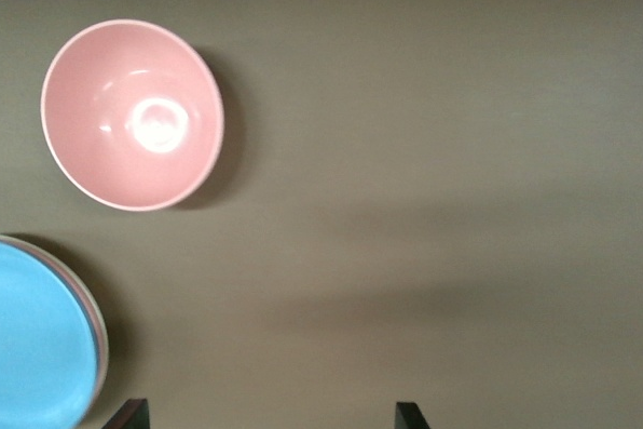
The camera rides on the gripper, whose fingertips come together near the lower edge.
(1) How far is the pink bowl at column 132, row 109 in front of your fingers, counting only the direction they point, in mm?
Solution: 208 millimeters
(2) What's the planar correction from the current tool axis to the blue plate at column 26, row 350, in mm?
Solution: 252 millimeters to the left, 54 millimeters down
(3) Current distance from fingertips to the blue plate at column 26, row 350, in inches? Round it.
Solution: 14 inches
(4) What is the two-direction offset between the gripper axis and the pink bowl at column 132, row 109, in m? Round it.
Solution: 0.13 meters to the left, 0.16 meters up
